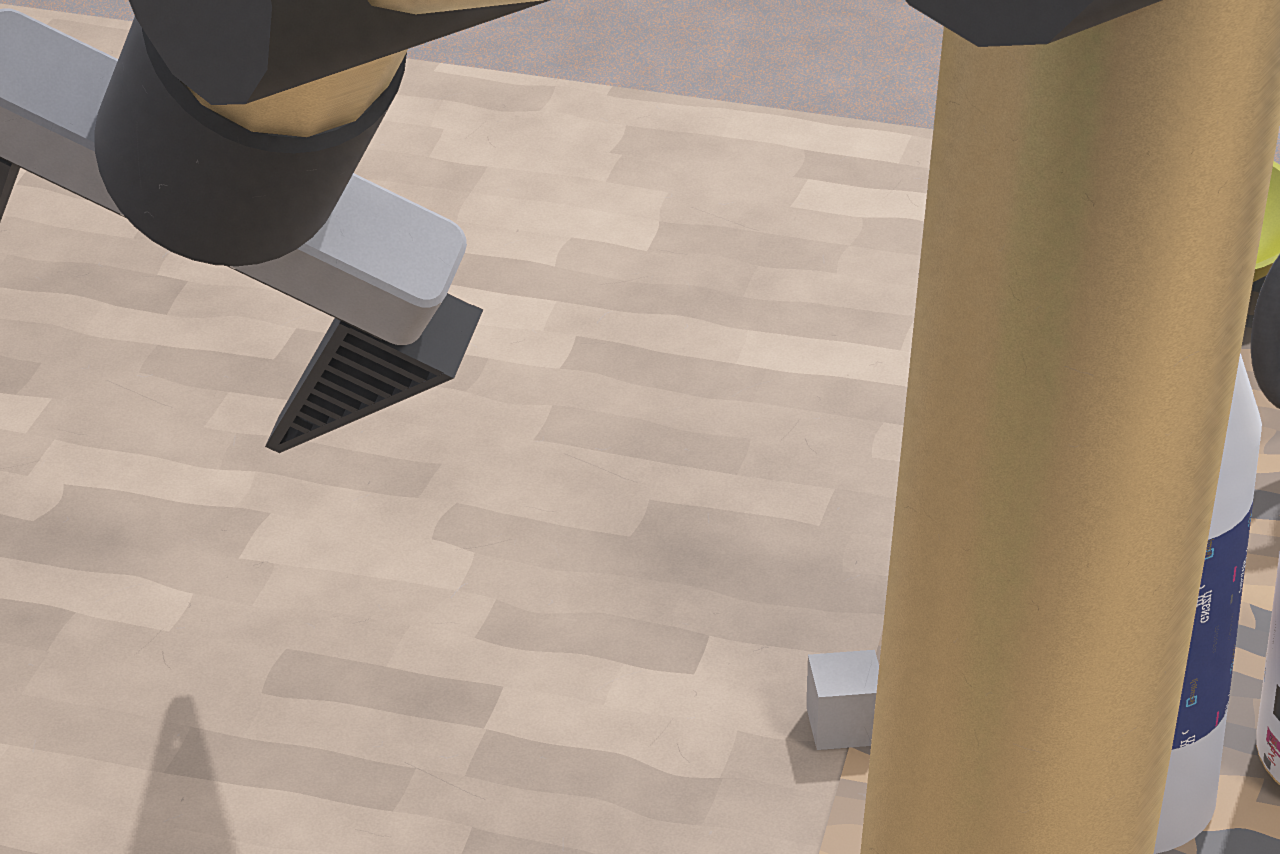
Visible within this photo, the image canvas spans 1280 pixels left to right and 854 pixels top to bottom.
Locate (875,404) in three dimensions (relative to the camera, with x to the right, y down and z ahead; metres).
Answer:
(0.084, -0.008, 1.226)

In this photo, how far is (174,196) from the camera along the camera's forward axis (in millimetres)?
908

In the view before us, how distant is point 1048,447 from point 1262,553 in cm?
52.1

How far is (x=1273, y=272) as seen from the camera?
114.0 cm

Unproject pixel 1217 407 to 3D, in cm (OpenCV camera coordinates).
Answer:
(11.0, -0.4, 66.0)

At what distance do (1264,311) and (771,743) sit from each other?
8.93 inches

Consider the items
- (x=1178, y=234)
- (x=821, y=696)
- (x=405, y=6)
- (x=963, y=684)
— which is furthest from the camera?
(x=821, y=696)

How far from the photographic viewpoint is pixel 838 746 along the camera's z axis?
1.069 m

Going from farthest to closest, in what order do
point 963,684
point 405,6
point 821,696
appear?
point 821,696
point 405,6
point 963,684

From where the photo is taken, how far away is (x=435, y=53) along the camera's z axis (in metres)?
2.995

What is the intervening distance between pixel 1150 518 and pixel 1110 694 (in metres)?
0.044

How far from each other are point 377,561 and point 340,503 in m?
0.036

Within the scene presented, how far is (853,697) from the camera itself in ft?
3.471

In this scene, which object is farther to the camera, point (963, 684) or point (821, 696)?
point (821, 696)

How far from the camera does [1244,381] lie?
3.143 ft

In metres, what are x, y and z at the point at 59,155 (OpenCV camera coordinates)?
(-0.160, -0.075, 0.951)

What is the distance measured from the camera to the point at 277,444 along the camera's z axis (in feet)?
3.537

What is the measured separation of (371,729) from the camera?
1079 mm

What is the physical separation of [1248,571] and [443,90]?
433 mm

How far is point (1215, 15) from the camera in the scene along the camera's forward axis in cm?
59.2

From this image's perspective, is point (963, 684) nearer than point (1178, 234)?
No

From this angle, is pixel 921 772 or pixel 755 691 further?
pixel 755 691

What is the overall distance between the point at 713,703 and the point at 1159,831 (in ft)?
0.491
